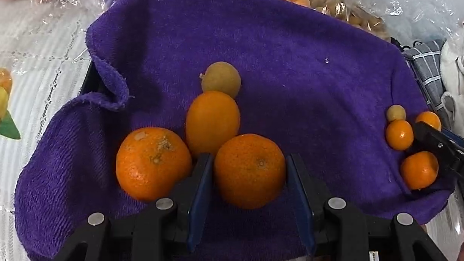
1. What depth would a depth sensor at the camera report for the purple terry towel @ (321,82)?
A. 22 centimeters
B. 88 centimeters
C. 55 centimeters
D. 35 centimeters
A.
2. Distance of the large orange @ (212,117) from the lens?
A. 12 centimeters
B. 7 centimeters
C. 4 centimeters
A.
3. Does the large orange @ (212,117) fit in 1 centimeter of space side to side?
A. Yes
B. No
B.
